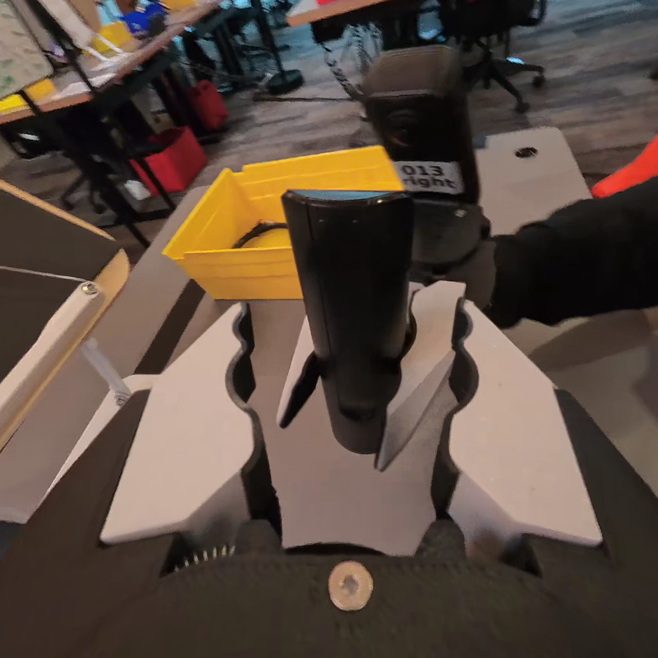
Input: Please tell me the depth of the spot at pixel (436, 350) as seen from the camera. (Unit: centimetres) Reply in plain English.
Output: I'd estimate 16.6 cm.
Input: What's the distance to the yellow bin at pixel (245, 263) from the camera position? (Unit: centimetres) Reply in plain English.
Output: The yellow bin at pixel (245, 263) sits about 46.1 cm away.
Input: Of the spot at pixel (140, 27) and the spot at pixel (388, 530), which is a longer way from the camera? Reply in plain English.
Output: I think the spot at pixel (140, 27).
Input: What's the z-distance of the spot at pixel (398, 303) from the camera? (Unit: centimetres) Reply in plain English.
Output: Around 14.0 cm.
Input: I'd like the distance from the camera to the spot at pixel (326, 366). (Unit: centimetres) Reply in plain English.
Output: Roughly 16.8 cm.
